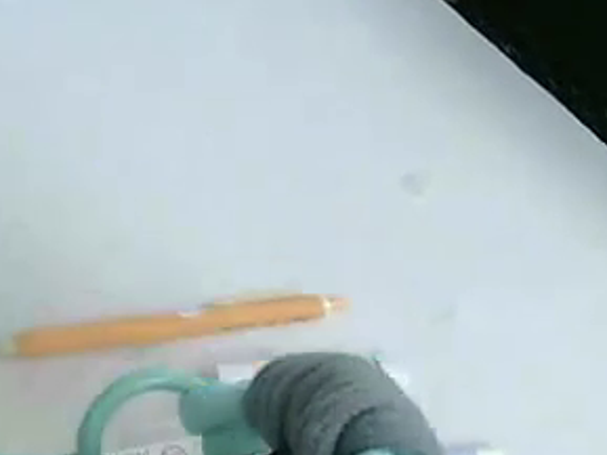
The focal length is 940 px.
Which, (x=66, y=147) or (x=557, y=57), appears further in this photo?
(x=557, y=57)

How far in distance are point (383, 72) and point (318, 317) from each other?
0.514 ft

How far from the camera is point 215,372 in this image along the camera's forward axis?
38.6cm

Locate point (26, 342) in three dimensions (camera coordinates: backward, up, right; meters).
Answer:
(-0.370, -0.045, -0.105)

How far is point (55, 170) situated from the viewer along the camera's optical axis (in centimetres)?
41.9

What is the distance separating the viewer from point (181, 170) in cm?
43.7

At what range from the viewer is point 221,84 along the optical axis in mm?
470

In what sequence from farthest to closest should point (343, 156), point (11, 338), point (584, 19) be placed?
1. point (584, 19)
2. point (343, 156)
3. point (11, 338)

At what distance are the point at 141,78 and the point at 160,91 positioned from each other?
0.034ft

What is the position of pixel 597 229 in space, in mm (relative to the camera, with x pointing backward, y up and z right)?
(-487, 0, 154)

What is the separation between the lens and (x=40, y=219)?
404 millimetres

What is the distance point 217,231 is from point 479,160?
15.0cm

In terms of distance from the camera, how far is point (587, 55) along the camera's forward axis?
2.205 ft

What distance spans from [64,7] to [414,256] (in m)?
0.201

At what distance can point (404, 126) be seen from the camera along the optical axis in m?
0.488

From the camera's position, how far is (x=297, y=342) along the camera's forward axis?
1.320 feet

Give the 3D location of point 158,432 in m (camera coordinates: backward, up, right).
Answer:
(-0.366, -0.080, -0.056)

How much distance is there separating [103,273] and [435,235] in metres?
0.157

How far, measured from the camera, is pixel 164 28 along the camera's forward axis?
1.574 ft

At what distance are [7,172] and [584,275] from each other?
27.4cm

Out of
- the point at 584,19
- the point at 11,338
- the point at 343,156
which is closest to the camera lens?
the point at 11,338

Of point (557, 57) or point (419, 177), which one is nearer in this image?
point (419, 177)
